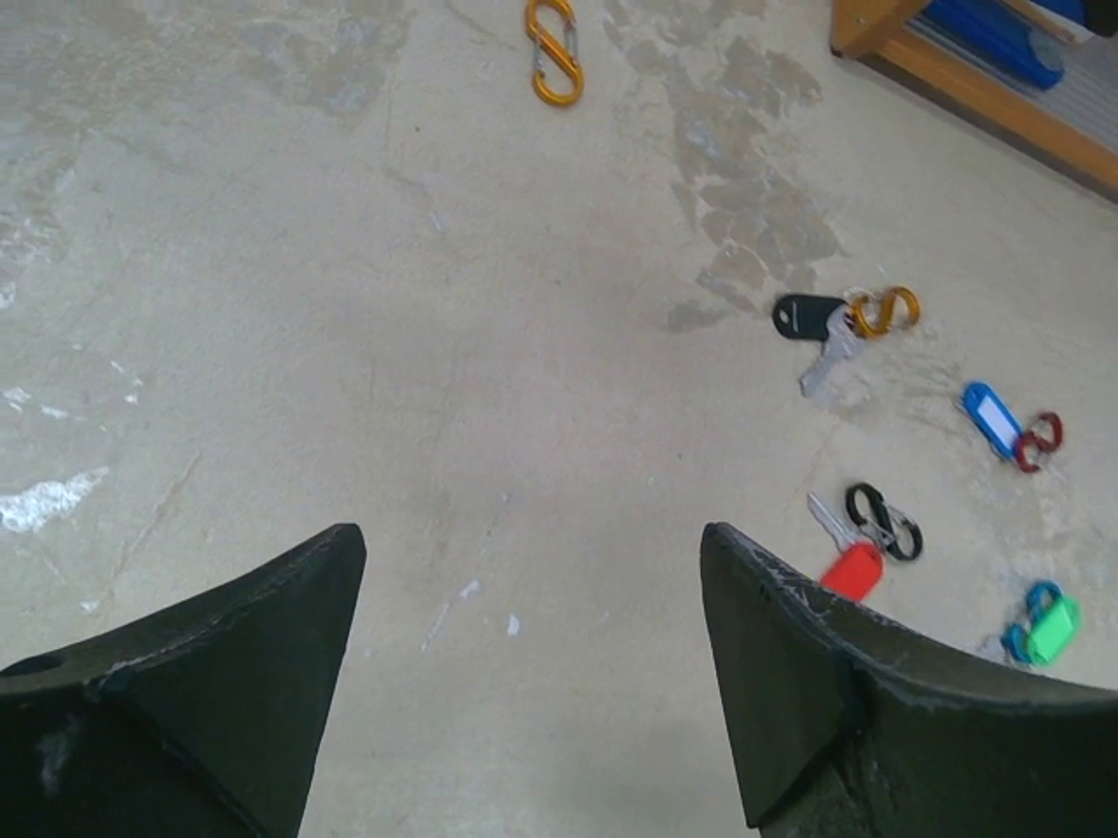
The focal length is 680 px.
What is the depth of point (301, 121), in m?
0.25
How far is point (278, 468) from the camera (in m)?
0.23
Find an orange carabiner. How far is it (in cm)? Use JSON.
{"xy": [565, 53], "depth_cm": 29.1}
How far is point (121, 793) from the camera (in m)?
0.07
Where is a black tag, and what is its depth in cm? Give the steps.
Pixel: (800, 315)
Edge pixels: (806, 338), (809, 295)
Apparent span = √((809 - 806)² + (338 - 295)²) = 43 px
Real span ≈ 2.1 cm
Distance = focal length · real span / apparent span = 680 · 2.1 / 43 = 33.2 cm
